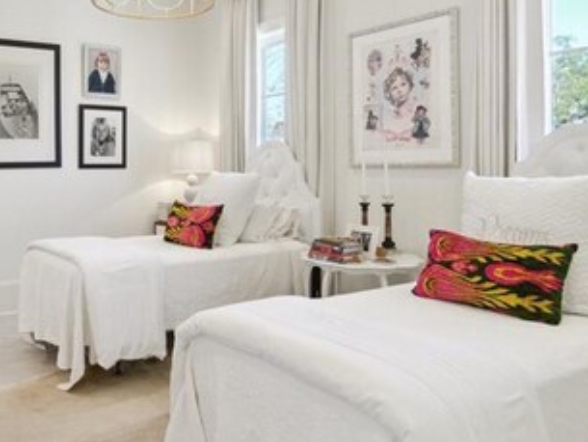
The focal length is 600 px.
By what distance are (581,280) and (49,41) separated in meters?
3.86

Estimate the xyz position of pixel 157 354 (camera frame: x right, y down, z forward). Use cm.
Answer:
(-76, 72, 328)

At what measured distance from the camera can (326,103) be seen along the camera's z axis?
4165mm

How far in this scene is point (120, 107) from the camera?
4870 millimetres

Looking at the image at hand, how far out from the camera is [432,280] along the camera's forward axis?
260 cm

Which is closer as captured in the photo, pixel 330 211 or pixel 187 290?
pixel 187 290

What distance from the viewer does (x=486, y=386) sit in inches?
67.1

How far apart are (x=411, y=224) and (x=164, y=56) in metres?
2.67

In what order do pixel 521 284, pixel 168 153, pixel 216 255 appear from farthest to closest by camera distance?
pixel 168 153 > pixel 216 255 > pixel 521 284

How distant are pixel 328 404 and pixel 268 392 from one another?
0.24 meters

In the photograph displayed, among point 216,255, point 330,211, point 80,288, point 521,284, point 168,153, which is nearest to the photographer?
point 521,284

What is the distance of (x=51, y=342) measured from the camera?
129 inches

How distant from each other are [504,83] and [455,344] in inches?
69.2

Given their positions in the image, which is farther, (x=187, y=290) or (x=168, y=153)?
(x=168, y=153)

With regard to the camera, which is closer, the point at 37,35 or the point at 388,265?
the point at 388,265

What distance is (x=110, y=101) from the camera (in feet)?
15.8

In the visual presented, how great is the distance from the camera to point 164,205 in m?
5.14

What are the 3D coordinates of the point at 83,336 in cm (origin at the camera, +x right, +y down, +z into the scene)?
(-110, 61, 306)

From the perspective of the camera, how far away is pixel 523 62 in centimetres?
323

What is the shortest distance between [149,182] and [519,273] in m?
3.45

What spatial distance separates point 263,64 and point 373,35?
121 cm

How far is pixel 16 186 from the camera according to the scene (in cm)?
432

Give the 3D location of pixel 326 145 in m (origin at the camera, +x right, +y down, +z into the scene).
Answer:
(0.20, -0.52, 4.19)
